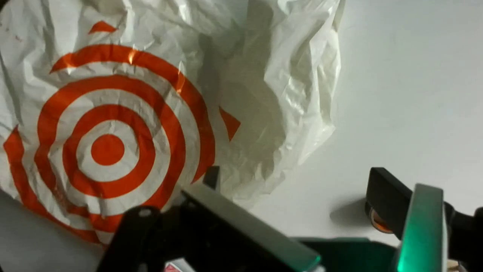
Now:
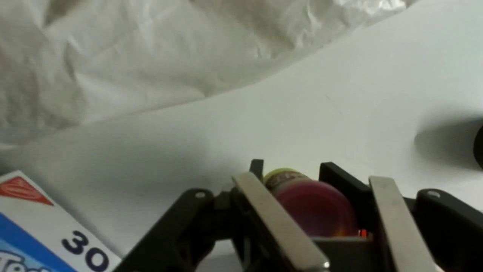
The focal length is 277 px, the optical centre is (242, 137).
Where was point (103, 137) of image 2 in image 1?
hidden
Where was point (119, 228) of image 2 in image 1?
out of view
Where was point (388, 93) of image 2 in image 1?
[306, 194]
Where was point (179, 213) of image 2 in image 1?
on the gripper
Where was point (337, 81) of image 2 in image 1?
[279, 194]
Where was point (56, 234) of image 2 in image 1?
out of view
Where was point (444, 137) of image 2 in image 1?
[345, 208]
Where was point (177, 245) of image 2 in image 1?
on the gripper
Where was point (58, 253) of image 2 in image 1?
out of view
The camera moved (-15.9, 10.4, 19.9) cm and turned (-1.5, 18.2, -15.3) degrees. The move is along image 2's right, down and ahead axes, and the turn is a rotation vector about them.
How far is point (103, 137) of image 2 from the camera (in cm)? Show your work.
Match in image 1: hidden, so can't triangulate
Estimated depth ≈ 18.5 cm
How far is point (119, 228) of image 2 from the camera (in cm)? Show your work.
Match in image 1: out of view, so can't triangulate
Estimated depth ≈ 19.5 cm
